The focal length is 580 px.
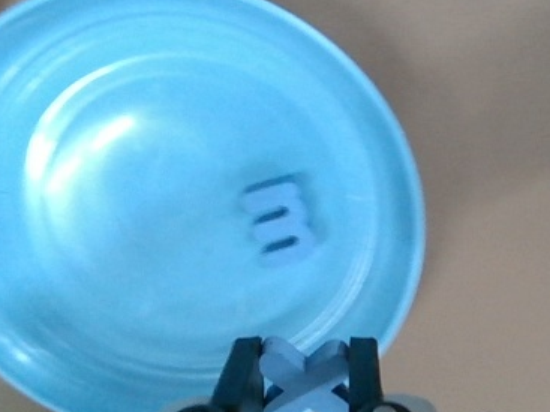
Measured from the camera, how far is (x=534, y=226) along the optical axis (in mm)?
246

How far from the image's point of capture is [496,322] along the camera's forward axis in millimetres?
266

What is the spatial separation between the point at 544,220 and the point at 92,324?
8.17 inches

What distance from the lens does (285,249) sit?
0.248 meters

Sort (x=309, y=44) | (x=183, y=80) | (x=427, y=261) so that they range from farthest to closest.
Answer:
1. (x=427, y=261)
2. (x=183, y=80)
3. (x=309, y=44)

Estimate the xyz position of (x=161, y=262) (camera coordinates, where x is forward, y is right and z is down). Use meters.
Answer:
(0.265, -0.049, 0.024)

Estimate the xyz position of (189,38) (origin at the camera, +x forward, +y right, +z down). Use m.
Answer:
(0.223, -0.033, -0.065)

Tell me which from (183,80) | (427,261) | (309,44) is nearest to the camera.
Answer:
(309,44)

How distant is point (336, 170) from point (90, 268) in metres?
0.118

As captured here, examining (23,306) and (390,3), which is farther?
(23,306)

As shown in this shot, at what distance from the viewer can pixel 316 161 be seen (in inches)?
9.42

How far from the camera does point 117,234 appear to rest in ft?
0.860

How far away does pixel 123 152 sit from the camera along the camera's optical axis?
0.248 m

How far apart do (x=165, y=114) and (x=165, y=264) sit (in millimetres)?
68

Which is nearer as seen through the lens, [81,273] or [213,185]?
[213,185]

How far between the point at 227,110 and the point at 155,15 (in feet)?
0.148

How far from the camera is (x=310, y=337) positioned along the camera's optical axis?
0.265m

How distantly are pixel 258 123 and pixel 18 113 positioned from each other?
0.311ft

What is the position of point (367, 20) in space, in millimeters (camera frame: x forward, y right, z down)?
(220, 36, -73)

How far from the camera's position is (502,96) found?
225 millimetres

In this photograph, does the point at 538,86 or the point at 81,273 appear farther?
the point at 81,273

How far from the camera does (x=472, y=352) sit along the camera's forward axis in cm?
27.4

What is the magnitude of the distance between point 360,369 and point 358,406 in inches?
0.63
